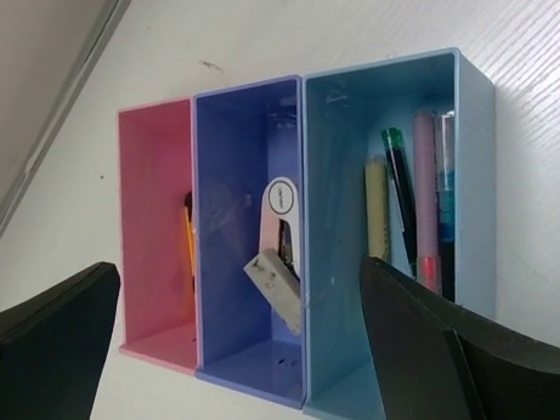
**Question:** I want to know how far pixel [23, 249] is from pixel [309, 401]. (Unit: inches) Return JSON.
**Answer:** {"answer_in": 17.5}

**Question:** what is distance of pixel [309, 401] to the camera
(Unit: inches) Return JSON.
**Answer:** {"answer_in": 9.4}

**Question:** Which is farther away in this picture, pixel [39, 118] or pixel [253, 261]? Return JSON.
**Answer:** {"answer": "pixel [39, 118]"}

